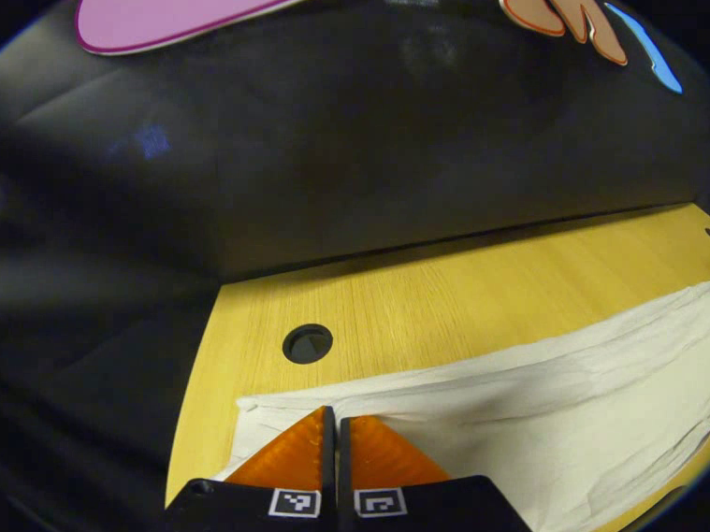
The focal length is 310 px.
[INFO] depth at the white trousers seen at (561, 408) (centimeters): 16.0
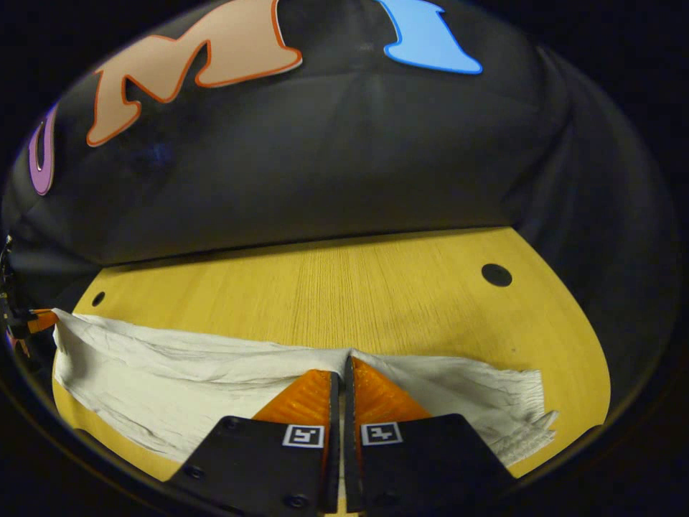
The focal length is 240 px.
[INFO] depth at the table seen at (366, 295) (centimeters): 30.3
